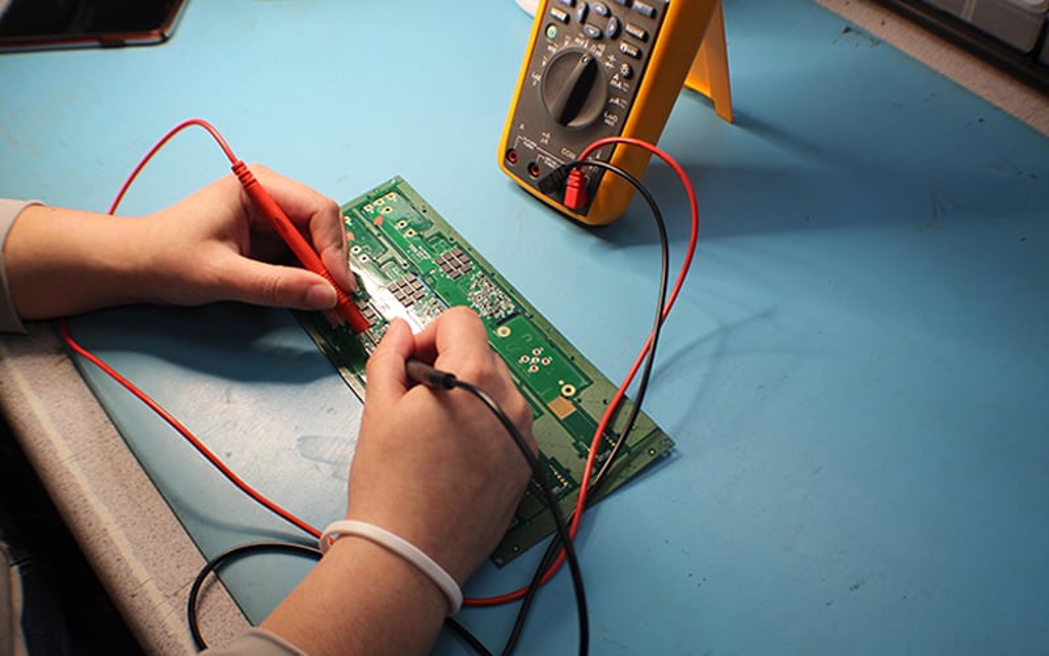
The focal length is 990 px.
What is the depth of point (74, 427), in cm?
46.4
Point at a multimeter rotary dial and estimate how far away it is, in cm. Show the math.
Position in the image: (573, 88)
Opposite edges: (571, 49), (577, 127)
Size in pixels = sqrt((577 - 571)^2 + (127 - 49)^2) = 78 px
True size ≈ 4.3 cm
Depth = focal length * true size / size in pixels = 990 * 4.3 / 78 = 54.6 cm
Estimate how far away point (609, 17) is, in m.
0.520
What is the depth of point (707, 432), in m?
0.467
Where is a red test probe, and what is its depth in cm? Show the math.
Position in the image: (298, 244)
Opposite edges: (234, 163), (365, 329)
Size in pixels = sqrt((365 - 234)^2 + (329 - 163)^2) = 211 px
True size ≈ 10.5 cm
Depth = focal length * true size / size in pixels = 990 * 10.5 / 211 = 49.3 cm
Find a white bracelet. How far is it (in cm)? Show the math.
Position in the image: (400, 551)
Opposite edges: (335, 521), (462, 592)
Size in pixels = sqrt((462 - 335)^2 + (592 - 521)^2) = 145 px
True size ≈ 5.8 cm
Depth = focal length * true size / size in pixels = 990 * 5.8 / 145 = 39.6 cm
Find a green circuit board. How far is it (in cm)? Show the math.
Position in the image: (517, 332)
Opposite edges: (344, 206), (619, 484)
Size in pixels = sqrt((619 - 344)^2 + (484 - 206)^2) = 391 px
True size ≈ 19.7 cm
Depth = focal length * true size / size in pixels = 990 * 19.7 / 391 = 49.9 cm
